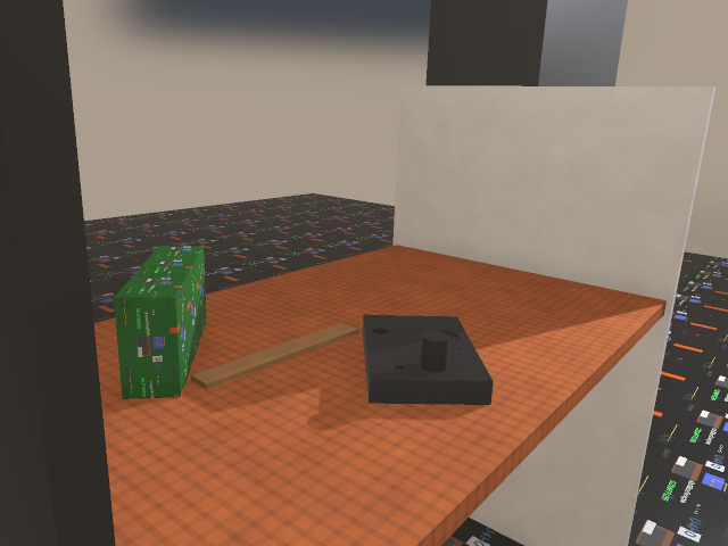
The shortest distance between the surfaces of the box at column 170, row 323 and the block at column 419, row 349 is 8.4 in.
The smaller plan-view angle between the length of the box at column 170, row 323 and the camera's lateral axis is 82°.
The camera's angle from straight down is 74°.
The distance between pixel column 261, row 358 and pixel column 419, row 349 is 8.0 in.
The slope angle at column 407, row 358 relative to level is 0°.
